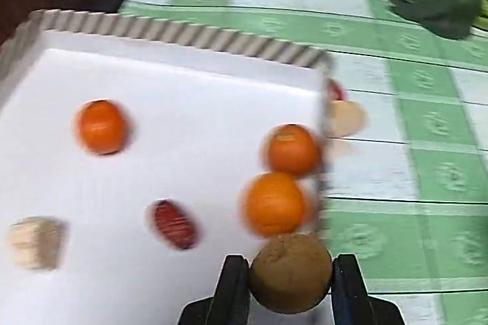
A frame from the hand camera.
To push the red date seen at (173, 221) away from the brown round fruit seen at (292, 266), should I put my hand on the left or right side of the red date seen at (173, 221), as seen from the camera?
Right.
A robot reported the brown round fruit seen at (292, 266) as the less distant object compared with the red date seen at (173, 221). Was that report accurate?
Yes.
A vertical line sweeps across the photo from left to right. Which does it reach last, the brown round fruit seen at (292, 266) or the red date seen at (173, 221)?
The brown round fruit.
